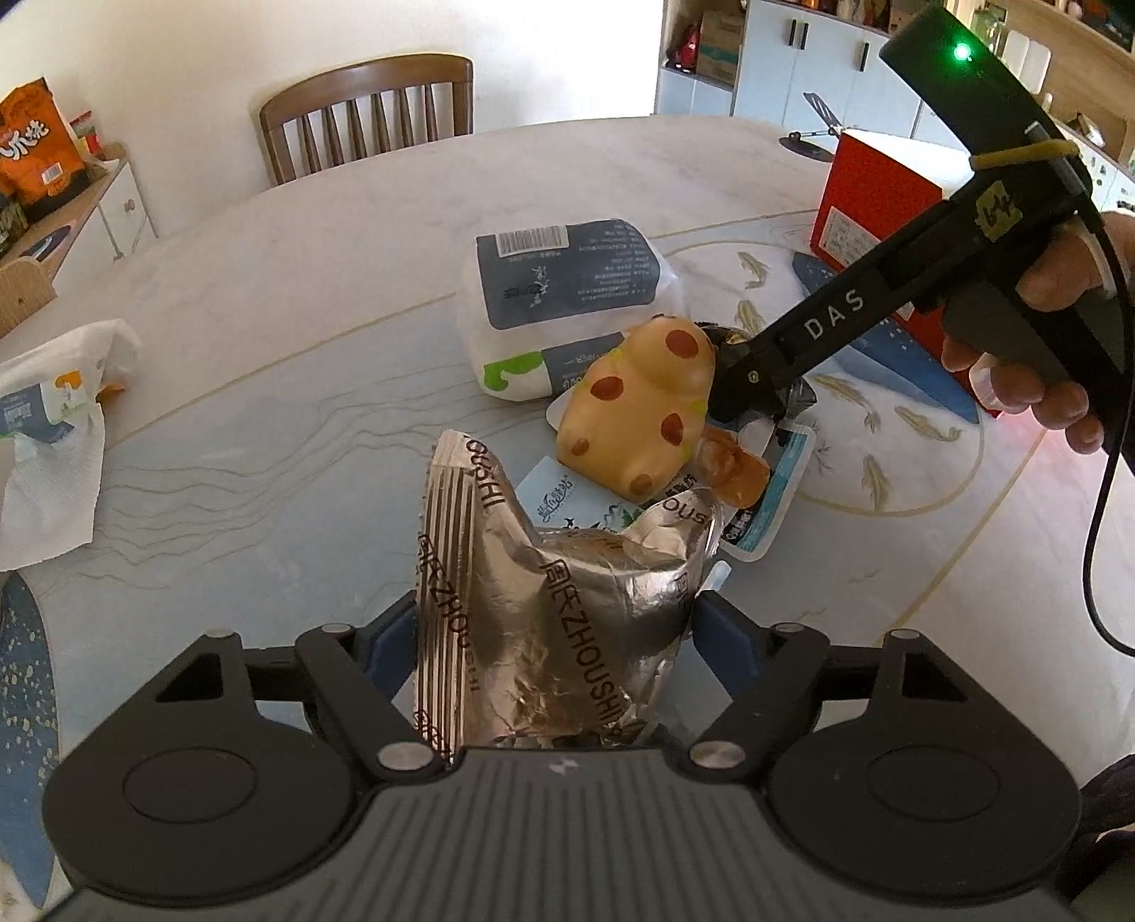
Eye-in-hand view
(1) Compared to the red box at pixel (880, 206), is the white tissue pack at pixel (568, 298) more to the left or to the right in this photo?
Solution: Left
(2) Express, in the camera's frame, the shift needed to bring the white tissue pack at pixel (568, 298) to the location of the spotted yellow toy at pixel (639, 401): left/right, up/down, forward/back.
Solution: Right by 0.9 in; down by 2.2 in; back by 2.2 in
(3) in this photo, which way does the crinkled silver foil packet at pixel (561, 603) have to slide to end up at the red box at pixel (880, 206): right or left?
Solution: Right
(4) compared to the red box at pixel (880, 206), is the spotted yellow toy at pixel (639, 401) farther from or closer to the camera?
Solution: Closer
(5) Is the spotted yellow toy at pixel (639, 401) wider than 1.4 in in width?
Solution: Yes
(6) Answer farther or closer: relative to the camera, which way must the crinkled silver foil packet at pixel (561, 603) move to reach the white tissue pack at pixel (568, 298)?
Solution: Farther
